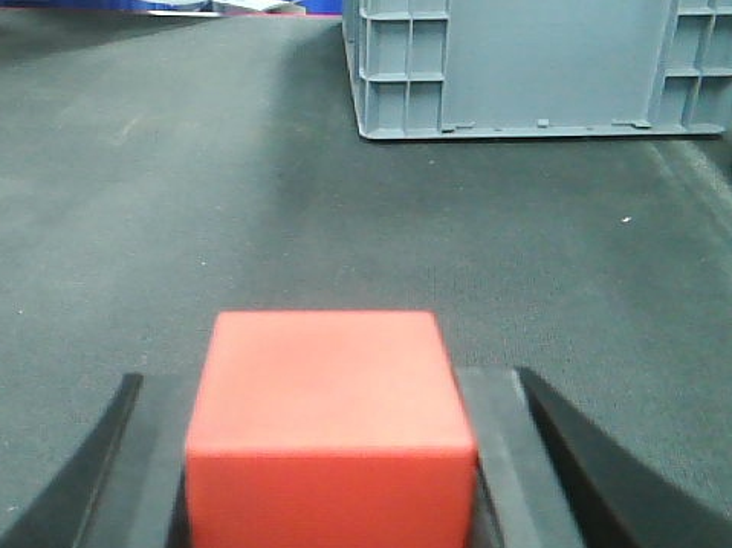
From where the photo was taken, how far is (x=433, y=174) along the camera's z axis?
0.781m

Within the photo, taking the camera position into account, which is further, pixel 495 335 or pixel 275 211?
pixel 275 211

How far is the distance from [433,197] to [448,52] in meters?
0.174

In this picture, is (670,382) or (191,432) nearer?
(191,432)

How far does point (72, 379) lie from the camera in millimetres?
495

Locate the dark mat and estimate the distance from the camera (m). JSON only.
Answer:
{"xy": [136, 212], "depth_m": 0.692}

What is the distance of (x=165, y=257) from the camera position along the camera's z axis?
62.9cm

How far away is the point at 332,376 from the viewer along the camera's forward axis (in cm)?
10.0

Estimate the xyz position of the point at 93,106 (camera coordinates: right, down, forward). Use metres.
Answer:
(-0.344, -0.213, 0.936)

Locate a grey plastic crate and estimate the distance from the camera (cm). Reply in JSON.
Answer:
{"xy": [547, 3], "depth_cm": 78.3}

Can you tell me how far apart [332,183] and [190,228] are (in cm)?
15.9

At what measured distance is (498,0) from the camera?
2.557ft

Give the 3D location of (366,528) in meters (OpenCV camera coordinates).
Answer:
(0.000, 0.030, 0.093)

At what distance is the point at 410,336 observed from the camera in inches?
4.39

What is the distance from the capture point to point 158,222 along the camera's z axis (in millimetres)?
679

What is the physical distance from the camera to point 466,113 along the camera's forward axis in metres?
0.841

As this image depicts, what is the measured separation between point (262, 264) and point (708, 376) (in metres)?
0.331

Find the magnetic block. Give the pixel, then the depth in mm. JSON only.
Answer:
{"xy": [329, 455], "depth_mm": 87}

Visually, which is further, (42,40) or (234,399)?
(42,40)

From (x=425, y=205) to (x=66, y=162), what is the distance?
38.1cm
